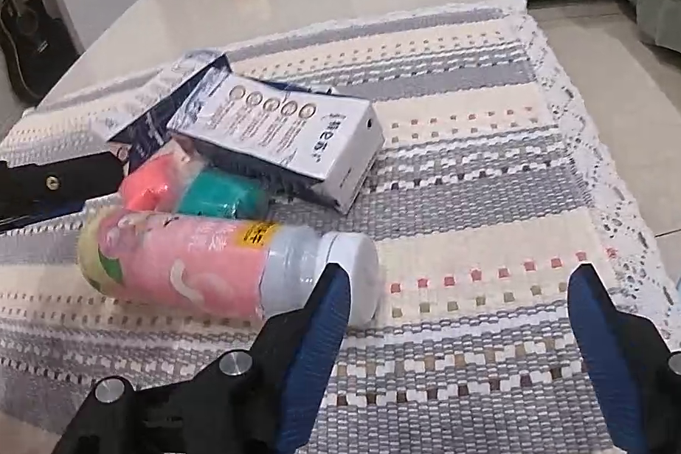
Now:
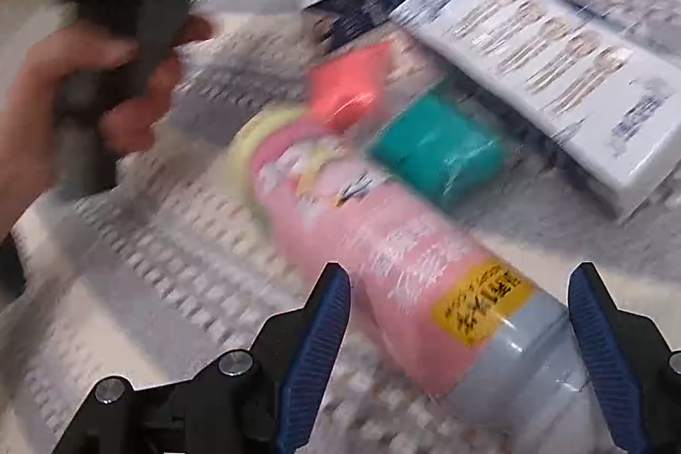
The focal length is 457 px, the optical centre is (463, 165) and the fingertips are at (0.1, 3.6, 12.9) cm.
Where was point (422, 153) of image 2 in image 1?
[208, 207]
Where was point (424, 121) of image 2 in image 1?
[203, 188]
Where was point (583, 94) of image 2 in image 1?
[294, 135]
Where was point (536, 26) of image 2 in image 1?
[259, 106]
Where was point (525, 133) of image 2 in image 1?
[268, 176]
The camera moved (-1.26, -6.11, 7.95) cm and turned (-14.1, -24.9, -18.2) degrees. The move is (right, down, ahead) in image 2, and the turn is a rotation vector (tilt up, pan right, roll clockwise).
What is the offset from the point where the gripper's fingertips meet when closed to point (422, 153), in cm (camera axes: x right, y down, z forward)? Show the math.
In image 1: (208, 207)
Lens distortion: large, but it mostly cancels out here
Corrected for the turn = (208, 207) rotated by (14.1, 24.9, 18.2) degrees = (441, 52)
Disparity in y = 52 - 153 = -101 px
Pixels from centre = 52 - 165 = -113 px
Depth = (focal length · move down - pixels from centre · move ahead) / disparity = (457 · (-6.11) - (-113) · 7.95) / (-101) = (-2792.27 - (-898.35)) / (-101) = -1893.92 / (-101) = 18.8 cm
Right of the camera = (x - centre x) · depth / focal length = (422 - 463) · 18.8 / 457 = -1.7 cm
Down from the camera = (y - centre y) · depth / focal length = (153 - 165) · 18.8 / 457 = -0.5 cm
From the fingertips = (right, down, depth) - fingertips = (-1.7, -0.5, 18.8) - (0.1, 3.6, 12.9) = (-1.8, -4.1, 5.9) cm
Between the fingers? no
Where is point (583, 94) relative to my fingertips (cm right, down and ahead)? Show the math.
In image 1: (294, 135)
Lens distortion: small
Corrected for the turn = (294, 135) rotated by (14.1, 24.9, 18.2) degrees = (530, 2)
Disparity in y = 2 - 94 = -92 px
Pixels from centre = 2 - 165 = -163 px
Depth = (focal length · move down - pixels from centre · move ahead) / disparity = (457 · (-6.11) - (-163) · 7.95) / (-92) = (-2792.27 - (-1295.85)) / (-92) = -1496.42 / (-92) = 16.3 cm
Right of the camera ≈ 4.4 cm
Down from the camera ≈ -2.6 cm
From the fingertips = (right, down, depth) - fingertips = (4.4, -2.6, 16.3) - (0.1, 3.6, 12.9) = (4.3, -6.2, 3.4) cm
Between the fingers? no
